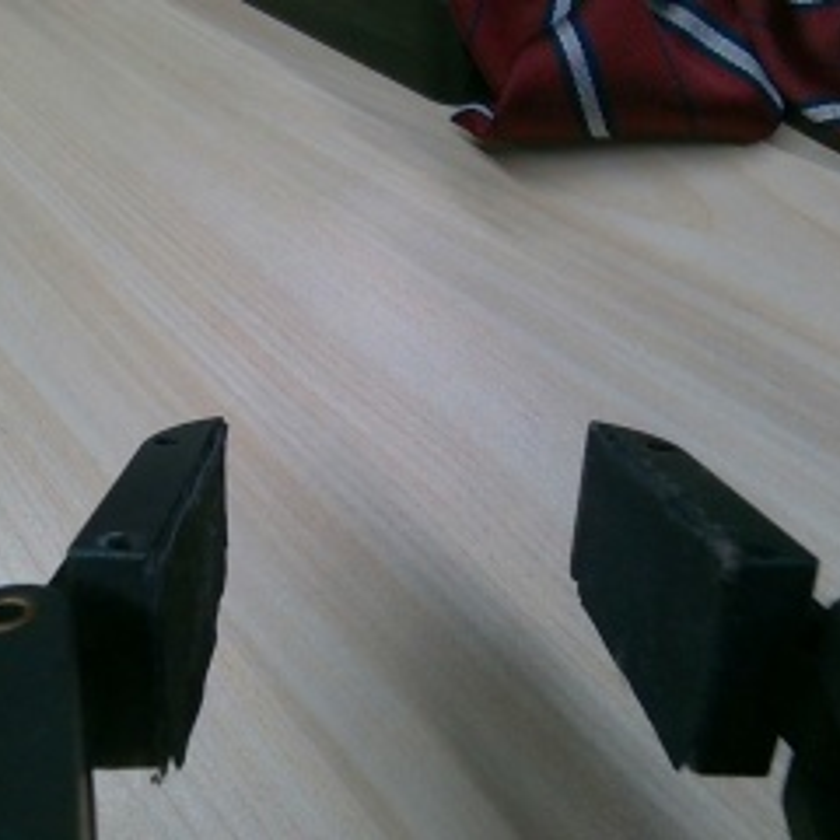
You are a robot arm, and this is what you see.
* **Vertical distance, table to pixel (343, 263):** 0.000 metres
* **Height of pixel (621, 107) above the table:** 0.017 metres
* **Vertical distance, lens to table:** 0.143 metres
